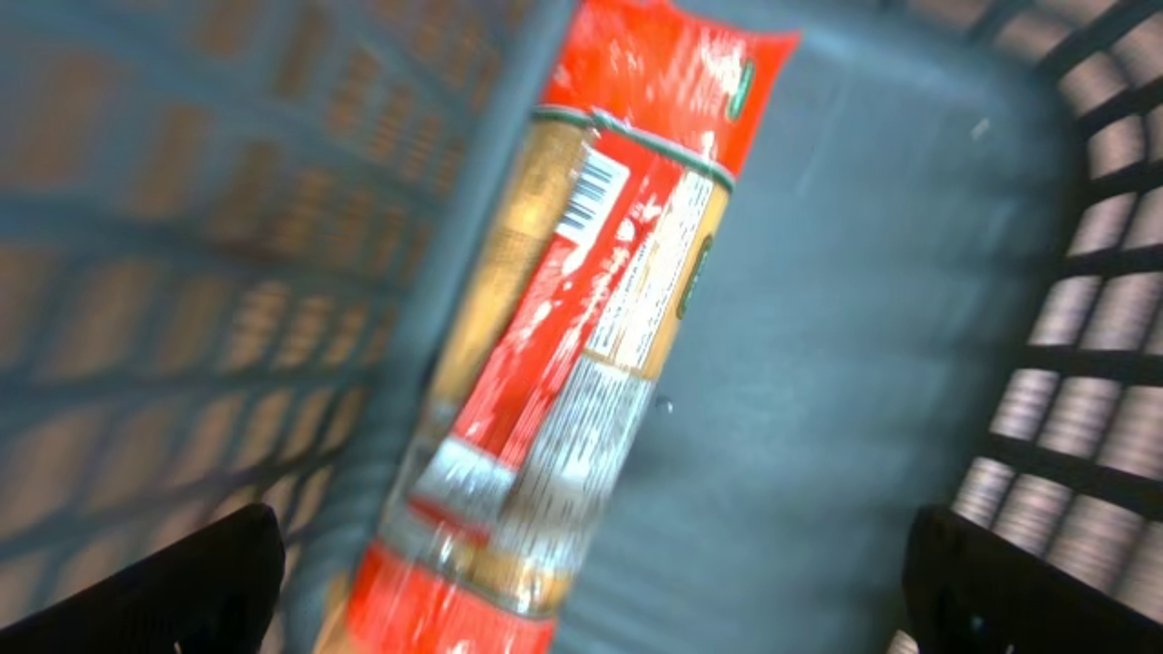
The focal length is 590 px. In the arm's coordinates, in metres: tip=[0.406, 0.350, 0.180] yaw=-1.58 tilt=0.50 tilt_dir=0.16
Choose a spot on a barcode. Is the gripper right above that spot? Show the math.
Barcode: at (604, 175)
Spot straight below the gripper: (611, 429)
Offset right in the picture ≈ -0.003 m
Offset up in the picture ≈ 0.094 m
Picture right, in the arm's axes = (cos(yaw), sin(yaw)) = (cos(-1.58), sin(-1.58)) = (-0.009, -1.000)
Picture up, in the arm's axes = (-sin(yaw), cos(yaw)) = (1.000, -0.009)
Move = offset right · picture right + offset up · picture up = -0.003 · (-0.009, -1.000) + 0.094 · (1.000, -0.009) = (0.094, 0.002) m
Goal = tip + move = (0.406, 0.350) + (0.094, 0.002) = (0.500, 0.352) m
Length of the move = √(0.094² + 0.002²) = 0.094 m
Lined up (within 0.02 m)? 0.094 ≥ 0.02, so no
